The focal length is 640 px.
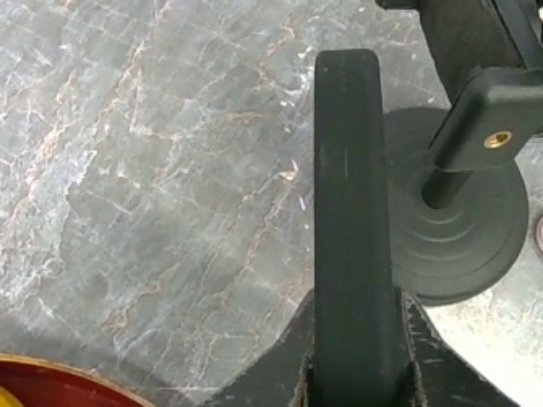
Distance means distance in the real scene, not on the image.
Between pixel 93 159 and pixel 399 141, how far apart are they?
16.5cm

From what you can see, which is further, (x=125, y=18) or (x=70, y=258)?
(x=125, y=18)

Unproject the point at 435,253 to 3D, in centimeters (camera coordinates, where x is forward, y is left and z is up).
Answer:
(32.5, -8.6, -2.6)

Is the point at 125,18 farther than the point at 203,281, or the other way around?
the point at 125,18

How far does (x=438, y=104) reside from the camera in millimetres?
365

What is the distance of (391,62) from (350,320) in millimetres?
298

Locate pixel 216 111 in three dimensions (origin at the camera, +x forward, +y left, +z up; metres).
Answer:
(0.365, 0.029, 0.051)

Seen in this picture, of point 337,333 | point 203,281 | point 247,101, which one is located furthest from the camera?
point 247,101

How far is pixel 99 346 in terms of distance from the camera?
1.106ft

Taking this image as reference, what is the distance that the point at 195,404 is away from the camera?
33.0 centimetres

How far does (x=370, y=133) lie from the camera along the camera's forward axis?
111mm

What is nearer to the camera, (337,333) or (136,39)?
(337,333)

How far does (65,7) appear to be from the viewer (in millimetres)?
378

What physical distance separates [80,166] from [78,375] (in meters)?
0.112

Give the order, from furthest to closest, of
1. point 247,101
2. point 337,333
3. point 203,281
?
point 247,101 → point 203,281 → point 337,333

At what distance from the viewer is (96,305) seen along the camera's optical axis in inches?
13.44

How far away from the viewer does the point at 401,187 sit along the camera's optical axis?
0.333 meters

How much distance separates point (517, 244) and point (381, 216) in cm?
25.8

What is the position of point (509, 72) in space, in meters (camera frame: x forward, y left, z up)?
(0.149, -0.058, 0.032)

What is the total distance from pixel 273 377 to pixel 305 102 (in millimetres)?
286

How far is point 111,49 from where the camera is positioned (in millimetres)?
372

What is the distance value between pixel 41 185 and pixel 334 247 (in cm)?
28.5

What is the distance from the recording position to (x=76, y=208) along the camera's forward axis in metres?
0.353
